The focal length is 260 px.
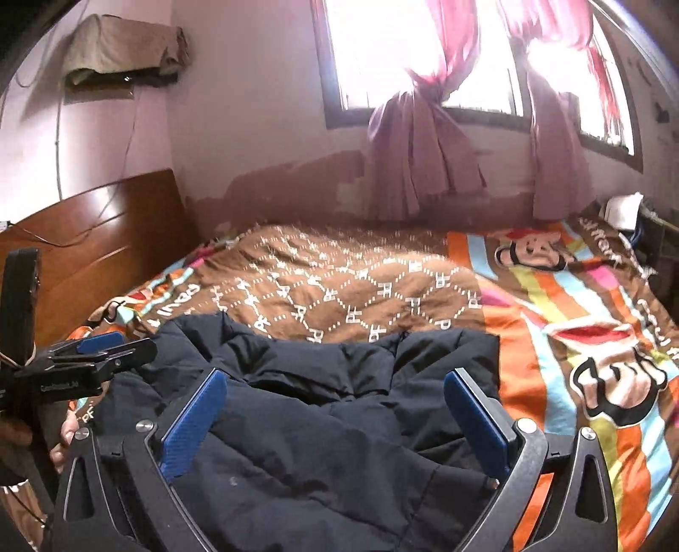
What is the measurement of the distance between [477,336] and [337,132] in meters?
0.955

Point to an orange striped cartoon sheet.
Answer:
(573,306)

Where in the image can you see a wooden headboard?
(93, 238)

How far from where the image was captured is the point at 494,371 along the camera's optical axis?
0.735 ft

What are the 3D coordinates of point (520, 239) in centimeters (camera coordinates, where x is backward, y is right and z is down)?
(-72.4, 64.7, -19.1)

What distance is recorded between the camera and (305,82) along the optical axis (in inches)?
31.96

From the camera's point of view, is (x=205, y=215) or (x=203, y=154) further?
(x=205, y=215)

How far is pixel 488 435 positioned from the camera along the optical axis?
0.067 metres

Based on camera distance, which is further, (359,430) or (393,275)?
(393,275)

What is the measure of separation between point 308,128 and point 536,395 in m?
1.116

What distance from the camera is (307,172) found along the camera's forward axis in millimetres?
1009

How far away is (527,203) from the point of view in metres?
0.802

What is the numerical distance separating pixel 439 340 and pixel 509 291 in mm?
398

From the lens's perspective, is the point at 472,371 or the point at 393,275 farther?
the point at 393,275

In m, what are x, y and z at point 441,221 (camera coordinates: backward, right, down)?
(-0.914, 0.410, -0.279)

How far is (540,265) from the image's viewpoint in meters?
0.606

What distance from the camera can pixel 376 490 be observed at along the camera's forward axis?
0.492 feet

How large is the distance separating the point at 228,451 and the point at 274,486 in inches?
1.96

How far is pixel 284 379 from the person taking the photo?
0.282 meters
